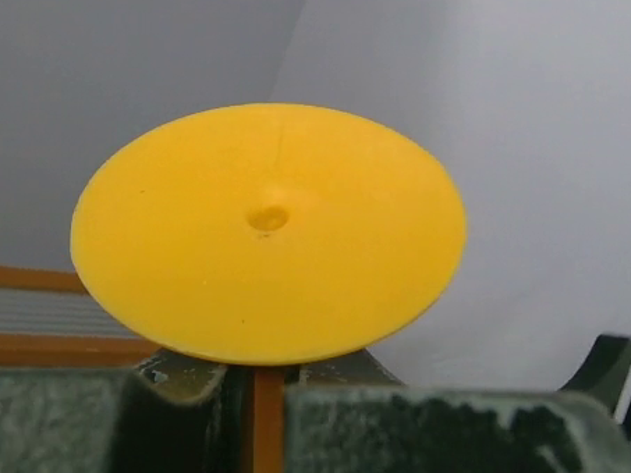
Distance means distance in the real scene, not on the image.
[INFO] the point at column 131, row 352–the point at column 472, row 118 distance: 28.0 in
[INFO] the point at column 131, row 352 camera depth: 3.5 in
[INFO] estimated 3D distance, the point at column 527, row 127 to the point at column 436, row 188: 25.9 in
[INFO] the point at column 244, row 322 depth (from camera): 3.4 in
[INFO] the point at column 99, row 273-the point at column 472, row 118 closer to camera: The point at column 99, row 273
